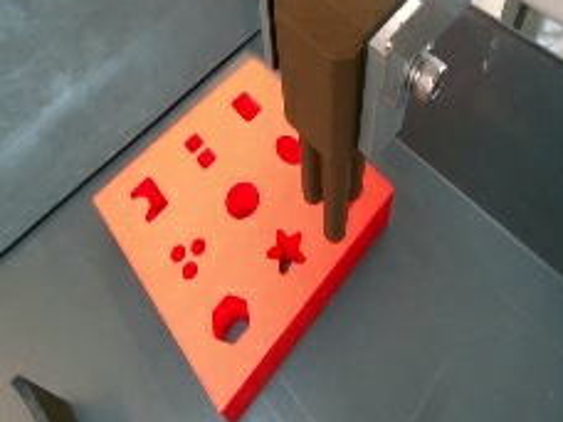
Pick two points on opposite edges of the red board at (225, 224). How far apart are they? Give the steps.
Real size ≈ 23.3 cm
Opposite edges: (146, 150), (318, 310)
Apparent size = √((318 - 146)² + (310 - 150)²) = 235 px
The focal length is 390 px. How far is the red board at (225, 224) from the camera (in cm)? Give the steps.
Depth = focal length · real size / apparent size = 390 · 23.3 / 235 = 38.7 cm
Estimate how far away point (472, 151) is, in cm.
41.6
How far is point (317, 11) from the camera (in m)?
0.115
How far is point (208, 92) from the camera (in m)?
0.539
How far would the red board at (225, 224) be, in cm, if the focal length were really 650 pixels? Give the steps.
Depth = focal length · real size / apparent size = 650 · 23.3 / 235 = 64.4 cm
